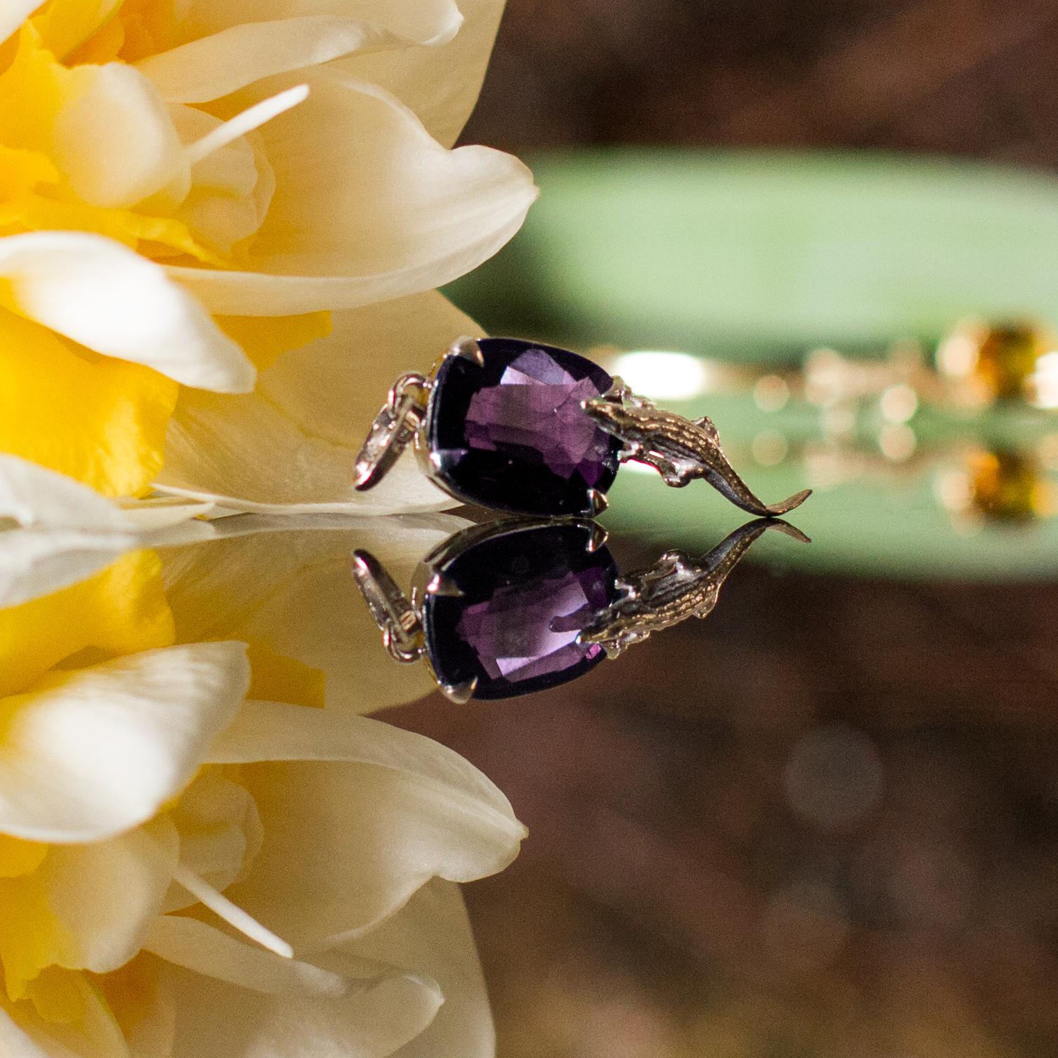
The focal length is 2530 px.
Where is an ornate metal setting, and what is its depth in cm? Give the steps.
Position in the image: (606, 411)
Endpoints: (376, 420), (808, 492)
Size in the image = sqrt((808 - 376)^2 + (492 - 420)^2) = 438 px
Real size ≈ 3.0 cm
Distance = focal length * real size / size in the image = 2530 * 3.0 / 438 = 17.3 cm
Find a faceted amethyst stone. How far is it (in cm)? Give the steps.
Position in the image: (520, 429)
Endpoints: (433, 384), (614, 474)
Size in the image = sqrt((614 - 433)^2 + (474 - 384)^2) = 202 px
Real size ≈ 1.4 cm
Distance = focal length * real size / size in the image = 2530 * 1.4 / 202 = 17.5 cm
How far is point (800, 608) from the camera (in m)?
0.196
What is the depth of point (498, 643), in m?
0.170
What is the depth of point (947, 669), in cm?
19.4
